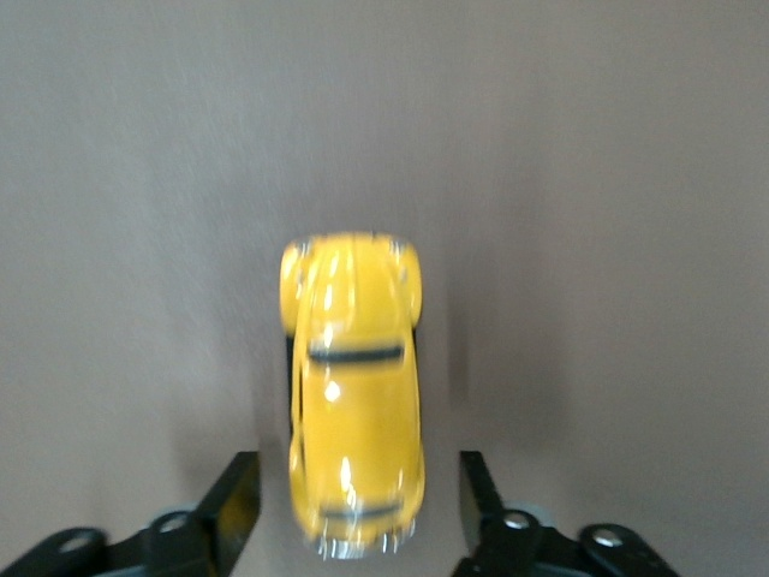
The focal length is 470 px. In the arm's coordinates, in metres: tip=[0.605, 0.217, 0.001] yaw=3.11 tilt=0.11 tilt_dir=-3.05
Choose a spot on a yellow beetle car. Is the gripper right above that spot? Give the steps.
Yellow beetle car: at (351, 287)
Where the gripper would land: (359, 469)
Error right in the image ≈ -0.002 m
Error up in the image ≈ 0.066 m
Image right, in the arm's axes = (cos(yaw), sin(yaw)) = (cos(3.11), sin(3.11)) = (-1.000, 0.032)
Image up, in the arm's axes = (-sin(yaw), cos(yaw)) = (-0.032, -1.000)
Move = error right · image right + error up · image up = -0.002 · (-1.000, 0.032) + 0.066 · (-0.032, -1.000) = (0.000, -0.066) m
Target = tip + move = (0.605, 0.217) + (0.000, -0.066) = (0.605, 0.151) m
Distance to move = √(0.000² + (-0.066)²) = 0.066 m
Lined up (within 0.02 m)? 0.066 ≥ 0.02, so no
